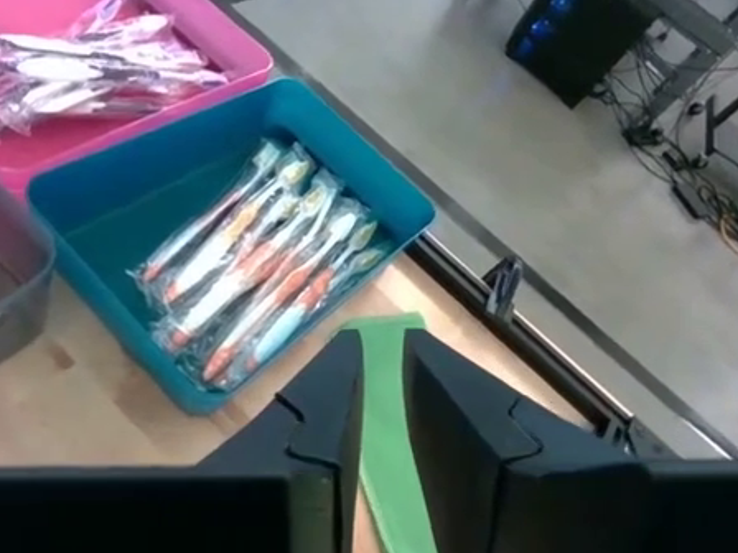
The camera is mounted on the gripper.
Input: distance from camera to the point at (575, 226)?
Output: roughly 83.6in
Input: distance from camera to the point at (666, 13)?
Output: roughly 91.0in
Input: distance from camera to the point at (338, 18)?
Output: roughly 88.9in
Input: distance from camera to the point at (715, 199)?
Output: roughly 103.1in
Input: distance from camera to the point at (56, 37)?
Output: roughly 18.1in
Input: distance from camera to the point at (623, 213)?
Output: roughly 90.6in
